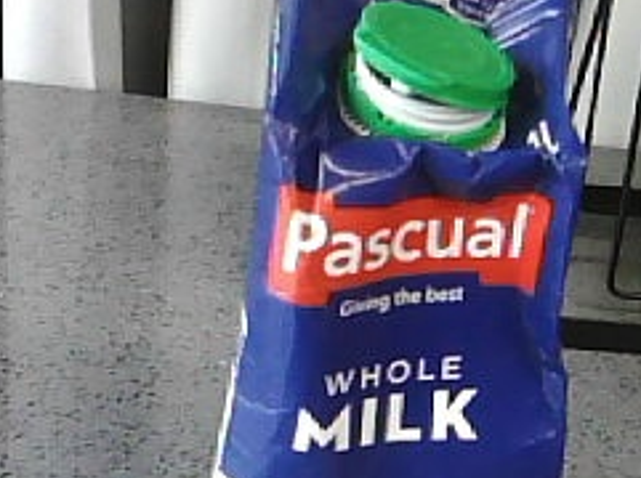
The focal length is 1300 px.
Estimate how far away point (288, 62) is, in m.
0.23
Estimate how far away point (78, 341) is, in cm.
47.3
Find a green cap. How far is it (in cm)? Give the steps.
Pixel: (416, 46)
Endpoints: (361, 22), (509, 88)
Size in the image = √((509 − 361)² + (88 − 22)²) = 162 px
Physical size ≈ 2.9 cm
Depth = focal length × physical size / size in the image = 1300 × 2.9 / 162 = 23.3 cm
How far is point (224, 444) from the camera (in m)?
0.25
